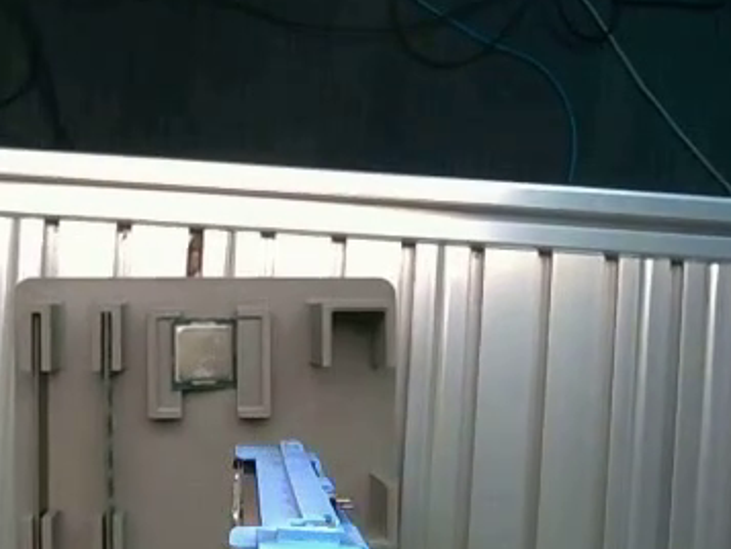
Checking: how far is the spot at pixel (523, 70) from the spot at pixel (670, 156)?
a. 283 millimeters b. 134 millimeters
a

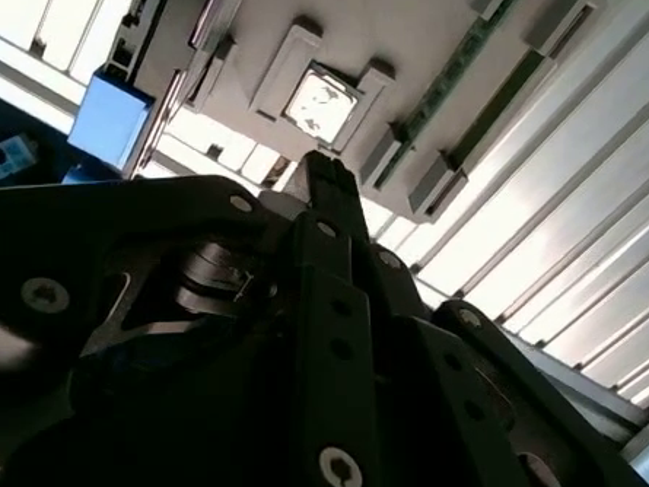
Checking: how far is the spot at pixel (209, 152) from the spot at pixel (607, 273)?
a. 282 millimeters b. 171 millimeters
a

